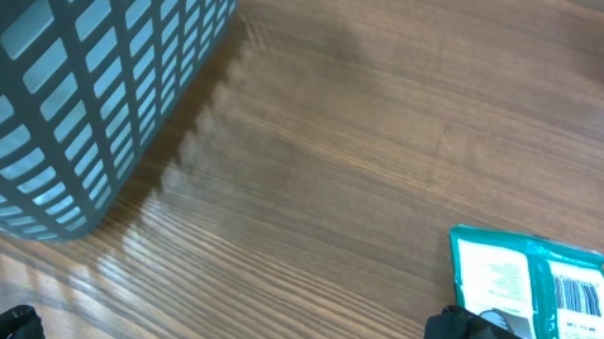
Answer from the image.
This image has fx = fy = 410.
If you counted objects on each side of the photo's vertical midline, which side's count, right or left, would include the teal packet at pixel [532, 286]?
right

Would the teal packet at pixel [532, 286] be right of centre in a horizontally flipped copy of this image?
no

Suppose a toy car drives from the basket at pixel [22, 62] straight to the photo's right side. Does it have to cross the middle of the photo?
yes

